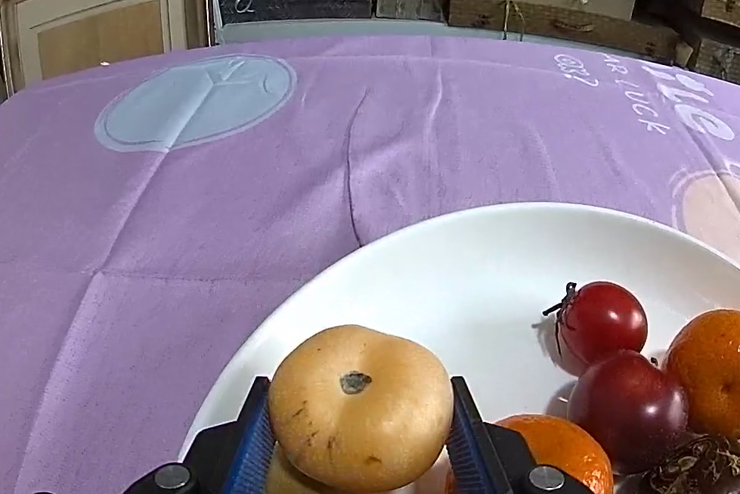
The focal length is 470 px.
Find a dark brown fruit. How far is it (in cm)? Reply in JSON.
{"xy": [713, 470], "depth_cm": 9.4}
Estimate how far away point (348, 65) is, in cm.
34.9
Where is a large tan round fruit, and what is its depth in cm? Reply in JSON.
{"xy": [360, 402], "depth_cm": 10.0}
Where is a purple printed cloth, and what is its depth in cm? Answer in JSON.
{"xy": [46, 330], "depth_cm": 18.7}
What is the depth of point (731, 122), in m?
0.32
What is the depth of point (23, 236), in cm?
23.3
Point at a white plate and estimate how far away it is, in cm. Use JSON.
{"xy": [465, 283], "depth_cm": 17.2}
